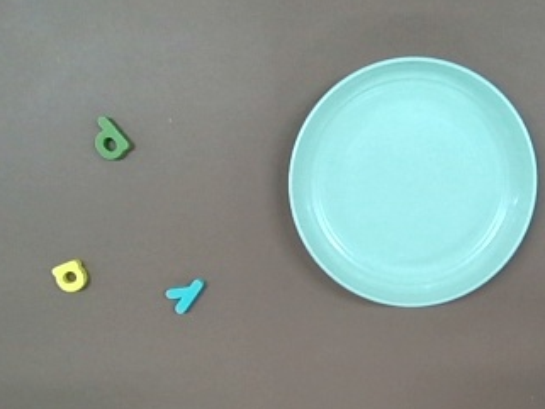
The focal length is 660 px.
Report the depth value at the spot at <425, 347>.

55.6 cm

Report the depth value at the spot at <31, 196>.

59.1 cm

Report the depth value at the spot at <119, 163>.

57.7 cm

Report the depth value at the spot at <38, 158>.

58.7 cm

